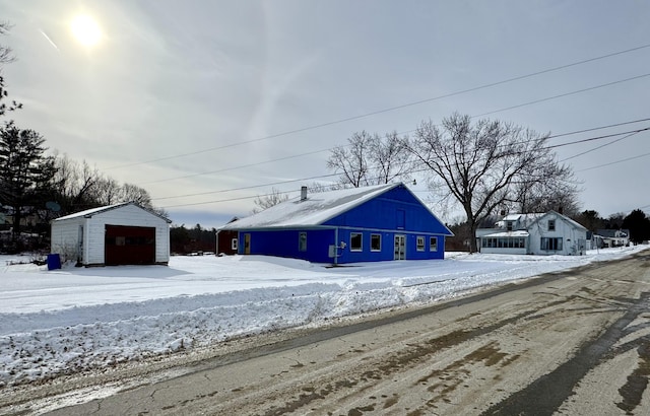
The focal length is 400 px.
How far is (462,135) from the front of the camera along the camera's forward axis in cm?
4247

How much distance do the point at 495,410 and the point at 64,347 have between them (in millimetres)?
5723

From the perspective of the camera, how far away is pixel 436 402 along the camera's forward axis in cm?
408

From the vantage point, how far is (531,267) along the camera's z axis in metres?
23.2

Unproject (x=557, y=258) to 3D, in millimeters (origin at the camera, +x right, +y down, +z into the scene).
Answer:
(21820, 4727, 37719)

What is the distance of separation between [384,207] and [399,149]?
849 inches

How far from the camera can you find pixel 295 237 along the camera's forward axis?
25.7 metres

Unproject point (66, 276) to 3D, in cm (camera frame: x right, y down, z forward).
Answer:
(-956, 254, 1484)

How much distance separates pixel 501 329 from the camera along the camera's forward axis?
24.6 feet

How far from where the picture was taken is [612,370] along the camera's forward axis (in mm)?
5148

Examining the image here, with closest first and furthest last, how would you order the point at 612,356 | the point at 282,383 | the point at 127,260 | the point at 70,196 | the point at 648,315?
1. the point at 282,383
2. the point at 612,356
3. the point at 648,315
4. the point at 127,260
5. the point at 70,196

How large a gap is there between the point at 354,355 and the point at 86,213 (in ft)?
61.6

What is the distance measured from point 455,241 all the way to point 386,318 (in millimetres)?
68543

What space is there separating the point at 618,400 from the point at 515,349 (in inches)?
75.2

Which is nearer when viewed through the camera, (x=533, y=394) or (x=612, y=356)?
(x=533, y=394)

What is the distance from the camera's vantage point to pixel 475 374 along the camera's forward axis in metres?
4.93

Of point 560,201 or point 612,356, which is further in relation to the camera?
point 560,201

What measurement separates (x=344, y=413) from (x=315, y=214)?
21496 millimetres

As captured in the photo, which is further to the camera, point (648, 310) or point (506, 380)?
point (648, 310)

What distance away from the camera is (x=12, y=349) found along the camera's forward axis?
5508mm

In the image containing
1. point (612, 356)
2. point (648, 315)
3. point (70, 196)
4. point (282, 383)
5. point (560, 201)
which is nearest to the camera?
point (282, 383)

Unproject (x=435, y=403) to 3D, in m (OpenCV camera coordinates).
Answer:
(1.11, 1.98, 4.05)

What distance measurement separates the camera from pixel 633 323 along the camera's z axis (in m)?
8.12
